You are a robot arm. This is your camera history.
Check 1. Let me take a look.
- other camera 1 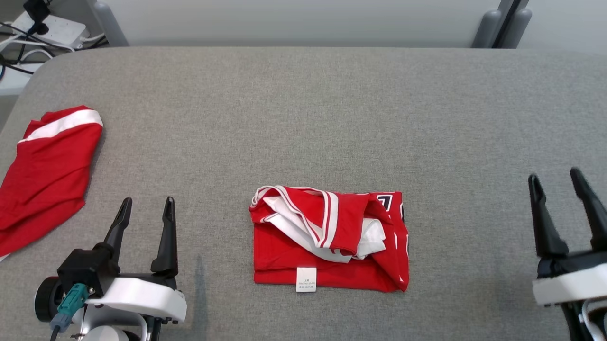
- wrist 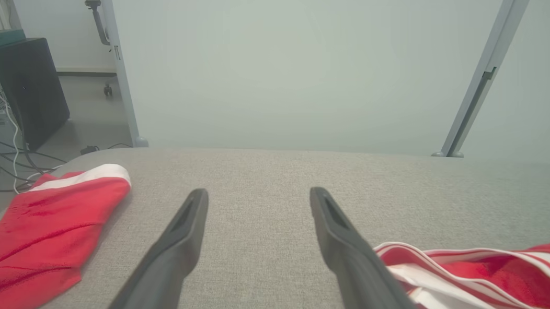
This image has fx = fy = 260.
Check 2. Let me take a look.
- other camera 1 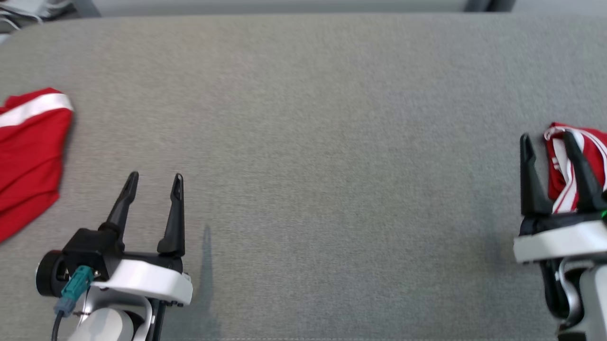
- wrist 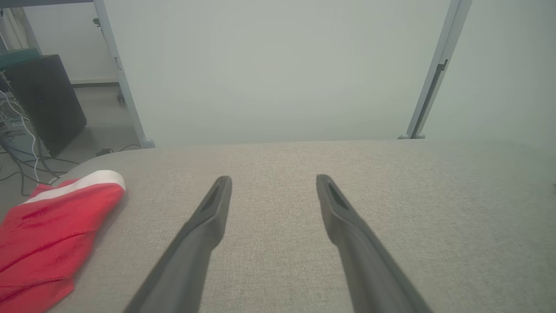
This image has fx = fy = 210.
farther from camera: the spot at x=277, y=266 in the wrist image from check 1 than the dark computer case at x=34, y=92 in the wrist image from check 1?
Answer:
No.
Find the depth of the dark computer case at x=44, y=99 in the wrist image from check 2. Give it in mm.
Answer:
About 1073 millimeters from the camera.
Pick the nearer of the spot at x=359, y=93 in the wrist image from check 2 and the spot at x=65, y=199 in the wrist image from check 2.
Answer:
The spot at x=65, y=199 in the wrist image from check 2 is closest.
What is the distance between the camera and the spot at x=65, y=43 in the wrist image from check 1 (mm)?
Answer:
Maybe 2383 millimeters.
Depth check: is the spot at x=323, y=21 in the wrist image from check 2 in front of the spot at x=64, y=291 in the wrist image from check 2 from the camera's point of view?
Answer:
No.
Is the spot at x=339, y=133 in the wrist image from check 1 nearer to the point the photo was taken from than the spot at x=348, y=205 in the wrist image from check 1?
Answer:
No.
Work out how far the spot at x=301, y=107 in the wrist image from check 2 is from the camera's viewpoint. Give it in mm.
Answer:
I'd estimate 727 millimeters.
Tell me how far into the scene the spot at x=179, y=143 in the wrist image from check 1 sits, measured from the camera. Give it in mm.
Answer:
817 millimeters from the camera.
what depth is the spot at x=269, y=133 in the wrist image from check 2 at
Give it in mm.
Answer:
Around 774 millimeters.
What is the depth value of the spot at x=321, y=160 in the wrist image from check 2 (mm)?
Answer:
Roughly 385 millimeters from the viewpoint.
